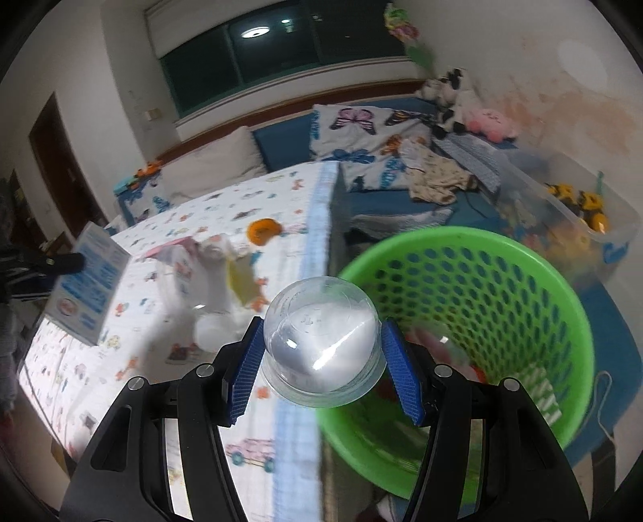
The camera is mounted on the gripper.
1. Estimate how far from the lens the spot at pixel (295, 138) is. Report lengths in centimeters.
117.2
2. What depth does the camera see the spot at pixel (438, 262) at? Report lengths in centimeters.
27.7
3. Quick one: depth of the spot at pixel (347, 118)? Report lengths in centimeters.
102.9
4. I need the actual distance from the spot at pixel (208, 336) to the spot at pixel (375, 337), not the on-screen one. Report lengths in centimeters.
16.1
5. What distance separates the spot at pixel (295, 99) from the camera? Report lengths in centimeters.
146.0
6. Depth reading at the spot at pixel (381, 164)? Report lengths in centimeters.
100.4
7. Which of the two, the spot at pixel (375, 337) or the spot at pixel (208, 336), is further from the camera?
spot at pixel (208, 336)
